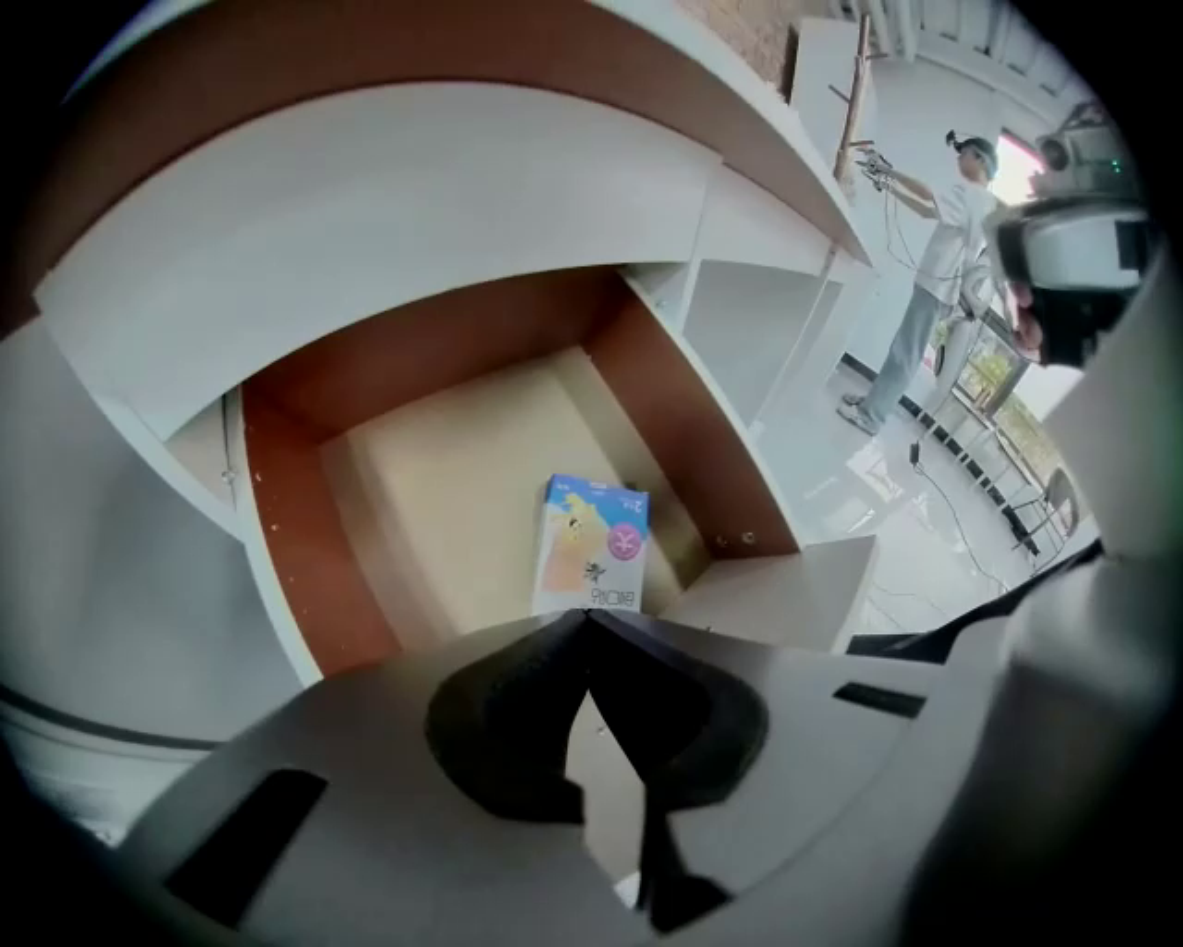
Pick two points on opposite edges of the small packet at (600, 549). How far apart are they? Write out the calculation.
Real size: about 8.7 cm
Edge pixels: (538, 542), (646, 555)
Size in pixels = sqrt((646 - 538)^2 + (555 - 542)^2) = 109 px
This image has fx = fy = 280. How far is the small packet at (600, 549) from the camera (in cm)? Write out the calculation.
Distance = focal length * real size / size in pixels = 280 * 8.7 / 109 = 22.3 cm
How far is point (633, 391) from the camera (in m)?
0.259
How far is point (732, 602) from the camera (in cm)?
17.9
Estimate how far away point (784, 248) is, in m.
0.251
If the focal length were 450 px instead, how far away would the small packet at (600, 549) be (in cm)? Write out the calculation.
Distance = focal length * real size / size in pixels = 450 * 8.7 / 109 = 35.9 cm
